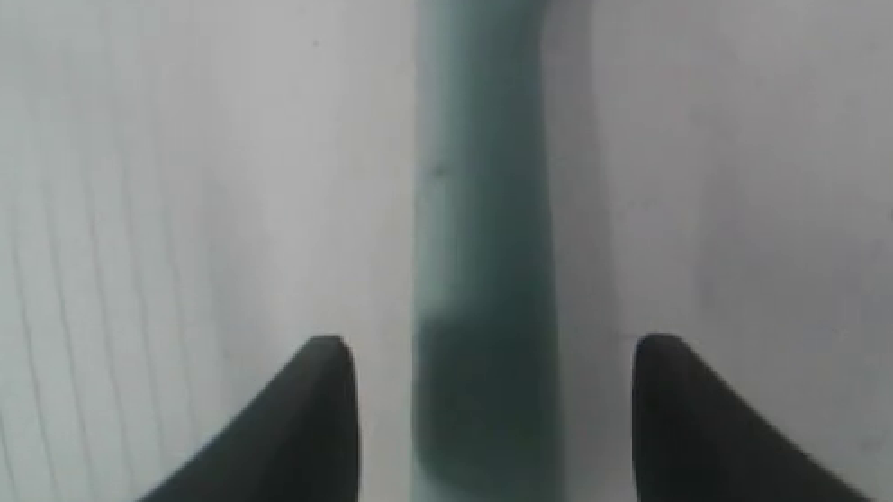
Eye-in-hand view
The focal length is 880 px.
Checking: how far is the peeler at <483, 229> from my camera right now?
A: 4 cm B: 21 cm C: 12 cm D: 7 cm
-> C
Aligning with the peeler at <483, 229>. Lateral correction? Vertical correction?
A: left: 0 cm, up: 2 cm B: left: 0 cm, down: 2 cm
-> A
